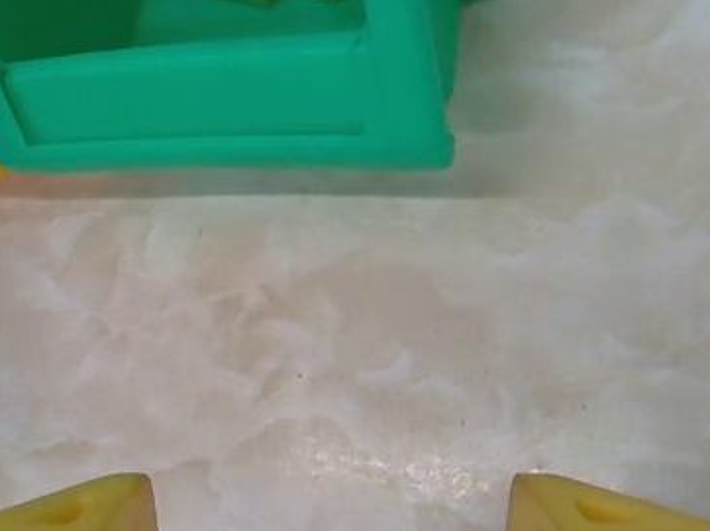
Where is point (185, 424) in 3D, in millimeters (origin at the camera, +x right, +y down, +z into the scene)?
(-42, 39, 191)

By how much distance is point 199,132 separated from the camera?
0.544ft

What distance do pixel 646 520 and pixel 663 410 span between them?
0.075m

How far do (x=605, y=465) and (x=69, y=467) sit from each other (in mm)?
134

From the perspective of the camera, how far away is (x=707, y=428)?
5.69 inches

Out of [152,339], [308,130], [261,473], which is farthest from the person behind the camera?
[152,339]

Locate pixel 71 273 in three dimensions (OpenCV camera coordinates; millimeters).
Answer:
(-81, 2, 218)

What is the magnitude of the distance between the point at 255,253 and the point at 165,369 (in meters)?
0.038

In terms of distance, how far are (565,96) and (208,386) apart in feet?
0.355

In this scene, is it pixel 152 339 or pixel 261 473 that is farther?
pixel 152 339

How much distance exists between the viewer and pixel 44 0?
7.51 inches

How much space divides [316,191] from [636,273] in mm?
77

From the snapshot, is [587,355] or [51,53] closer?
[587,355]

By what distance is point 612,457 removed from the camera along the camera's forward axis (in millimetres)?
150

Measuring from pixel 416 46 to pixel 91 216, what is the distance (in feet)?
0.410

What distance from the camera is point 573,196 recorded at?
0.540 ft

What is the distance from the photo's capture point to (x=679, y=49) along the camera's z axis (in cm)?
16.3

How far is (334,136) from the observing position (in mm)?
153

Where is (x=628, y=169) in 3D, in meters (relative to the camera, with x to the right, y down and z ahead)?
(0.057, -0.020, 0.161)

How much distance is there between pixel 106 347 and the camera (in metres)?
0.206

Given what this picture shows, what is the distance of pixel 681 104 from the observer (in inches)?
6.29

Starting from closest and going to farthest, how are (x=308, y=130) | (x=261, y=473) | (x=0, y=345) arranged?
(x=308, y=130), (x=261, y=473), (x=0, y=345)

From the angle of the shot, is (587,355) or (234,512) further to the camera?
(234,512)
